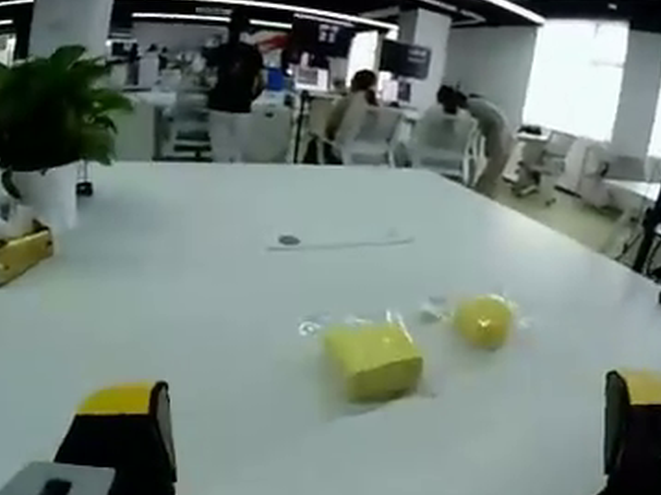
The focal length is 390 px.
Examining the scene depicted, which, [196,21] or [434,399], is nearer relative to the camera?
[434,399]

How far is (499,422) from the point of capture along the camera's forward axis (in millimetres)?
344

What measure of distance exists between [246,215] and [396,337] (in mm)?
492

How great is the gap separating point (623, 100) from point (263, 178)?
503.8 centimetres

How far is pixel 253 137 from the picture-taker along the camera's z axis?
3125 mm

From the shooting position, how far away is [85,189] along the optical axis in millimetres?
777

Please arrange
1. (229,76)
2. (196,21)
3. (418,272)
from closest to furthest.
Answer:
(418,272) → (229,76) → (196,21)

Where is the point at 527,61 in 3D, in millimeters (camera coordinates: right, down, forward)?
(2940, -2793, 4884)

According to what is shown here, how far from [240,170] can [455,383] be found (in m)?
0.91

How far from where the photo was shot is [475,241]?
79.9 centimetres

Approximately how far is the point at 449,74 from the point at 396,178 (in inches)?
244.09

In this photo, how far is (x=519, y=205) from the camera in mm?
3961

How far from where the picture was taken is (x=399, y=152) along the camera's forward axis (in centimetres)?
329.3

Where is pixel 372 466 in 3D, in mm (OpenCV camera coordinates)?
(29, 189, 298)

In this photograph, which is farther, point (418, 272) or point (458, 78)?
point (458, 78)

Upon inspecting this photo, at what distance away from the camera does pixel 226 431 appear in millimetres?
317

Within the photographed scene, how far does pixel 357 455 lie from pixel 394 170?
115.6 cm

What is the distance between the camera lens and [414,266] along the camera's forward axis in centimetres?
66.5

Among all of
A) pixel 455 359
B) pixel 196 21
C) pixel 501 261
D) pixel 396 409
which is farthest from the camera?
pixel 196 21

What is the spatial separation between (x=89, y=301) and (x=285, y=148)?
3.07 meters

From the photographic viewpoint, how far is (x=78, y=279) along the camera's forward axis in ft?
1.60

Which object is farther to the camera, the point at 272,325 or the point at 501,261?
the point at 501,261

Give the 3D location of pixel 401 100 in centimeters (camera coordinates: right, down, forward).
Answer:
(72.9, -154.2, 385.5)
